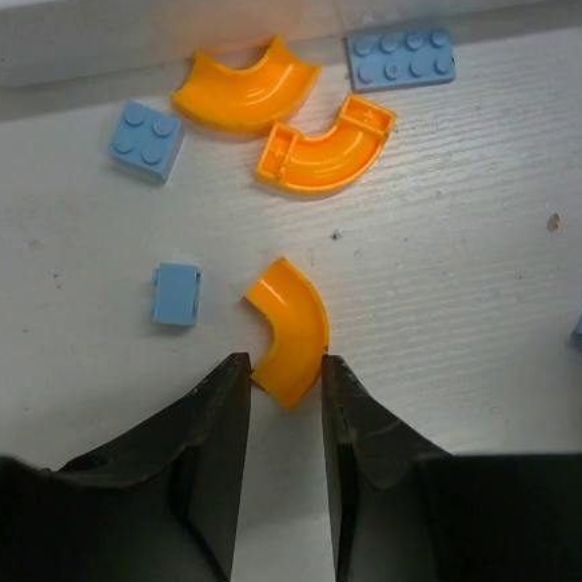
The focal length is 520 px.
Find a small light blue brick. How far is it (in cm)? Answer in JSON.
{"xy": [410, 58], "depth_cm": 15.6}
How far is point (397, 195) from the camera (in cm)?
15.9
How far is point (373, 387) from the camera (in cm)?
15.9
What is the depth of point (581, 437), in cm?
16.7
